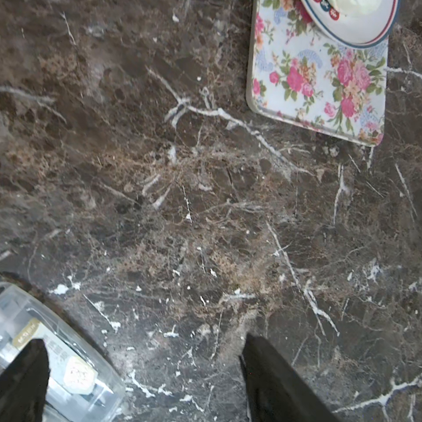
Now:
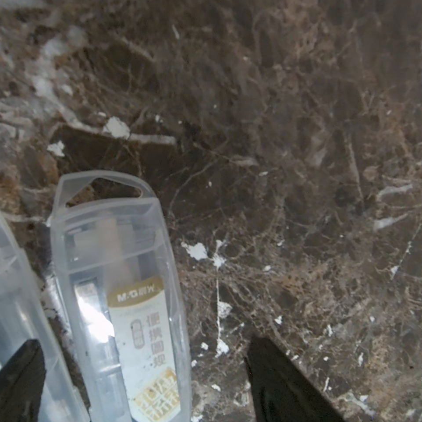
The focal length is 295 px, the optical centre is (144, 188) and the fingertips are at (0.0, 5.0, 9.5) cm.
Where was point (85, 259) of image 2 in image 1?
out of view
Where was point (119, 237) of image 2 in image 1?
[4, 314]
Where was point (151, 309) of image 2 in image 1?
[41, 335]
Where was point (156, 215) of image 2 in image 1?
[16, 292]
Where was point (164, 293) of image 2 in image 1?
[41, 323]
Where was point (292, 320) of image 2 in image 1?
[147, 283]
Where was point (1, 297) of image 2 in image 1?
out of view
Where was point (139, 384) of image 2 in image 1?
[63, 373]
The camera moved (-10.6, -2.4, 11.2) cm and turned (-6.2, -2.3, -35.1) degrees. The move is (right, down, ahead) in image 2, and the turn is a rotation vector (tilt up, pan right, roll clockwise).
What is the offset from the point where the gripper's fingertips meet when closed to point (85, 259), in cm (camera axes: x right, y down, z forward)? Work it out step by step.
In image 1: out of view, so can't triangulate
Depth by eye ≈ 10.3 cm
Right of the camera ≈ -2.1 cm
Down from the camera ≈ 2.3 cm
Offset = (right, down, depth) - fingertips = (-2.1, 2.3, 10.3) - (0.0, 5.0, 9.5) = (-2.1, -2.7, 0.8) cm
Would the fingertips close on that exact spot? no
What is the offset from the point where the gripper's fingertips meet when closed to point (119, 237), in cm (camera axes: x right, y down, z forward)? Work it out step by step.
In image 1: (4, 314)
Lens distortion: small
Corrected for the turn = (4, 314) rotated by (6.2, 2.3, 35.1) degrees = (-15, 184)
Shift in x = -15 - 119 = -134 px
Pixels from centre = -15 - 144 = -159 px
Depth = (focal length * move right - pixels from centre * move ahead) / shift = (295 * (-10.6) - (-159) * 11.2) / (-134) = (-3127 - (-1780.8)) / (-134) = -1346.2 / (-134) = 10.0 cm
Right of the camera = (x - centre x) * depth / focal length = (119 - 144) * 10.0 / 295 = -0.8 cm
Down from the camera = (y - centre y) * depth / focal length = (237 - 188) * 10.0 / 295 = 1.7 cm
Offset = (right, down, depth) - fingertips = (-0.8, 1.7, 10.0) - (0.0, 5.0, 9.5) = (-0.8, -3.3, 0.5) cm
Would the fingertips close on that exact spot? no
